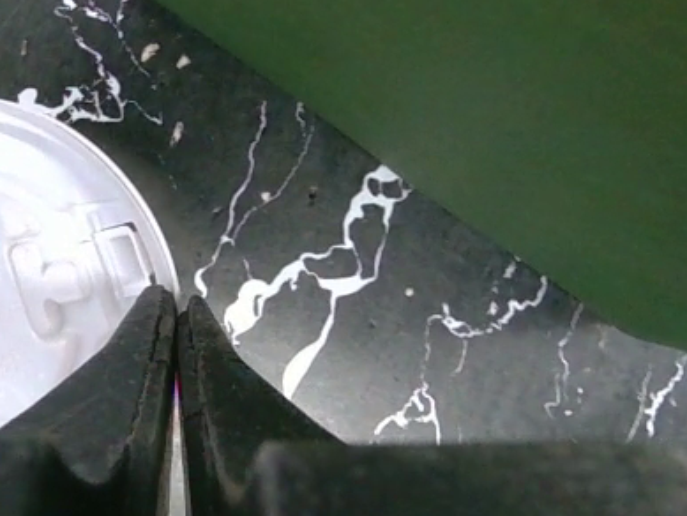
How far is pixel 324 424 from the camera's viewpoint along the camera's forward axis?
0.28 meters

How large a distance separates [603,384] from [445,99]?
16.4 cm

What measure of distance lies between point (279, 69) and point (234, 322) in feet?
0.28

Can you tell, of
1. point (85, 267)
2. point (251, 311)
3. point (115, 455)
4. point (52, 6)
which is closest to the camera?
point (115, 455)

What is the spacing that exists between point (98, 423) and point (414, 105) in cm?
13.5

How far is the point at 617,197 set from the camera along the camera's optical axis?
0.582 feet

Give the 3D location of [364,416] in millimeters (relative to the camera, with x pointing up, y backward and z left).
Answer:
(-55, -279, -6)

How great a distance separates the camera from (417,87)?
184 mm

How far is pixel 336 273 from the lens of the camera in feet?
0.89

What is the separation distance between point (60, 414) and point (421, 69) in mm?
117

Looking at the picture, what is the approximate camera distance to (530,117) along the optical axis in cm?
16.4

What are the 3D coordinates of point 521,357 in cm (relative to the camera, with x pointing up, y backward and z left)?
(-3.5, -29.5, -6.2)

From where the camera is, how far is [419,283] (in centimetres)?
28.1

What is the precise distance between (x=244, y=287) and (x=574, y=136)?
0.13 meters

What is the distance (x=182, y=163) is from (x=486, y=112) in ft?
0.38

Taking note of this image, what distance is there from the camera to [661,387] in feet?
1.02

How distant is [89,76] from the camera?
0.788 ft

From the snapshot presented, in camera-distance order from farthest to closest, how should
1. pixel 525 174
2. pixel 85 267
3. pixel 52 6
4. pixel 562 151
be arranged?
pixel 52 6
pixel 525 174
pixel 562 151
pixel 85 267

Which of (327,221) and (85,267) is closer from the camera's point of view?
(85,267)

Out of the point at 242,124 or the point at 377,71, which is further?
the point at 242,124

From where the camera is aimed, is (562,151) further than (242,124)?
No

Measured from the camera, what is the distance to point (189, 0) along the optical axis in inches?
8.67

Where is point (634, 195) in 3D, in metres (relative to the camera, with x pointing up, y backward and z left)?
(0.013, -0.172, -0.059)
